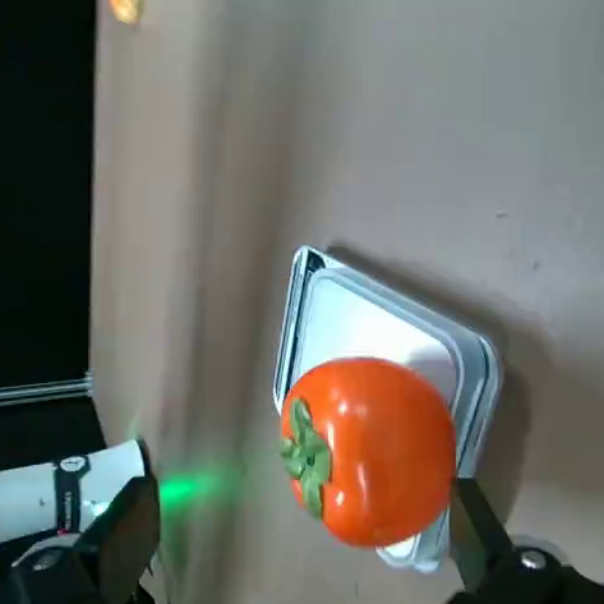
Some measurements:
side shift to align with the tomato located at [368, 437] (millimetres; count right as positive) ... 22
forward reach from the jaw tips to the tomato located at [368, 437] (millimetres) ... 44
